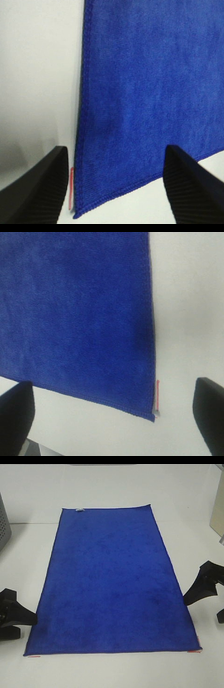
> How far in the gripper's pointing direction does the towel at (163, 84) lie beyond the fingertips (inches)?
3.7
> Should the hand be moved left or right to match up with the towel at (163, 84)?
right
> Where is the towel at (163, 84) vertically relative to where my hand is pointing, in the wrist camera image (inches)? Count up as positive.
0.6
